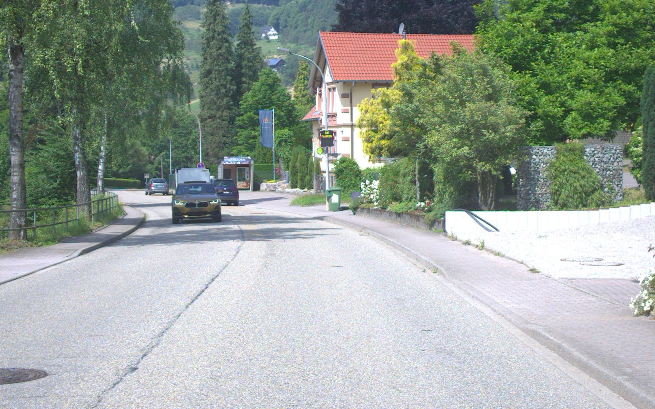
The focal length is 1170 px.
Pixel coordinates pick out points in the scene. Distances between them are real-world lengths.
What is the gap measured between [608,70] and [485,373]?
2929 cm

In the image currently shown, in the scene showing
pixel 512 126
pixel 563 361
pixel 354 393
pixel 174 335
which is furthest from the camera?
pixel 512 126

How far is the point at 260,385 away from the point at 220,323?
382cm

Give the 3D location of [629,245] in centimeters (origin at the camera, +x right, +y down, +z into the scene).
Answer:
(614, 90, 2360)

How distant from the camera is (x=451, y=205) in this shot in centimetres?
3123

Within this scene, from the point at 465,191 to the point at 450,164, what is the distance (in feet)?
8.04

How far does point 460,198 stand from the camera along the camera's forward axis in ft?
105

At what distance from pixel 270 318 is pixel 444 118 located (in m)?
17.7

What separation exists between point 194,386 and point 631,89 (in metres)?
31.7

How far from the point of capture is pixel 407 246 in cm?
2690

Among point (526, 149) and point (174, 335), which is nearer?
point (174, 335)

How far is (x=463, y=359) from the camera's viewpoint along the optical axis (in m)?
10.2

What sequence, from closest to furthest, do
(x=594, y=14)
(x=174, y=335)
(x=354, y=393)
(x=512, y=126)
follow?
(x=354, y=393), (x=174, y=335), (x=512, y=126), (x=594, y=14)

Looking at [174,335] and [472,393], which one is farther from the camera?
[174,335]

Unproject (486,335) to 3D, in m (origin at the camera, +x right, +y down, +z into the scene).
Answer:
(1.64, 1.37, 11.89)

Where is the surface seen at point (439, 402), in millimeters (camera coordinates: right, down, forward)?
(807, 1414, 8236)

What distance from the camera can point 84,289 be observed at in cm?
1704

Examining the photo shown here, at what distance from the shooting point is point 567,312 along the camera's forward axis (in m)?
13.5

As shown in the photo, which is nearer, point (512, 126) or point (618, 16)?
point (512, 126)

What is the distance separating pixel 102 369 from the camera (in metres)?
9.59

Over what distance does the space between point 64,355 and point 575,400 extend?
460cm

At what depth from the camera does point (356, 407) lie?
26.4 ft

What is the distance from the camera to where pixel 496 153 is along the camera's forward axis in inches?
1184
